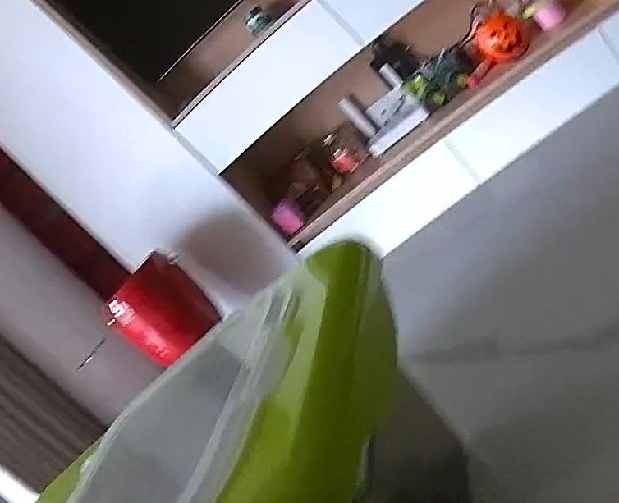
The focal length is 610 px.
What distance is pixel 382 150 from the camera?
6.271 feet

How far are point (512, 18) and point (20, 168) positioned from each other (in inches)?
66.81

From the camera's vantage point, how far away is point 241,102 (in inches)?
68.37

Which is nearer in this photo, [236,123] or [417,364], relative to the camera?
[417,364]

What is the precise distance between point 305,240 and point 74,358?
86.6 centimetres

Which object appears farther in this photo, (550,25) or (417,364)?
(550,25)

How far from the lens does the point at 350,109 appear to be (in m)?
1.98

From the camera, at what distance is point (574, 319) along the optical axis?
384mm

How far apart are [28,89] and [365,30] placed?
1.02 metres

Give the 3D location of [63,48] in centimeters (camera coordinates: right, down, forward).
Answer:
(-72.3, -64.1, 167.6)

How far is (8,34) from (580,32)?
5.427 ft

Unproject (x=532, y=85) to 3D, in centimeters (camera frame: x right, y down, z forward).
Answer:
(61.3, -48.9, 161.1)

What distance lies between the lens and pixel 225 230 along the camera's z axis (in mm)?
1882

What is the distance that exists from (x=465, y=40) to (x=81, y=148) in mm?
1226

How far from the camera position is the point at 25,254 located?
75.99 inches

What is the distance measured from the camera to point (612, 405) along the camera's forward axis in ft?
0.98

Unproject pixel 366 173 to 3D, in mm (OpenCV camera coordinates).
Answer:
(169, -238, 1840)

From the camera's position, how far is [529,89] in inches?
63.64

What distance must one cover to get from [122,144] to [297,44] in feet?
1.95

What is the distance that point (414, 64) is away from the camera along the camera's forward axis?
6.248ft
